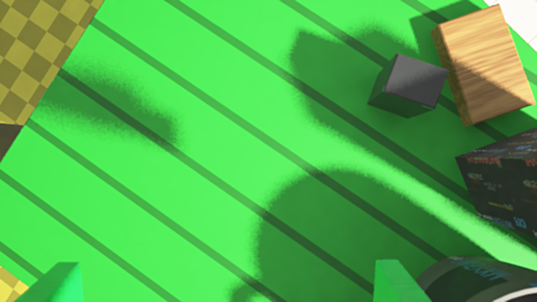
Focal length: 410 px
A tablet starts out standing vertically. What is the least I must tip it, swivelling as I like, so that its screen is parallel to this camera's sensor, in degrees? 85°.
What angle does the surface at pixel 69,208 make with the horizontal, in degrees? 0°.
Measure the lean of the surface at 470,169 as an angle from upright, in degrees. 0°.
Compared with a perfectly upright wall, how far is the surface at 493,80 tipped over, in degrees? 90°.
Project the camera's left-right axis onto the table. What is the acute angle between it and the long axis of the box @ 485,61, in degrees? 71°.
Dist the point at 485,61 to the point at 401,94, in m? 0.07 m.
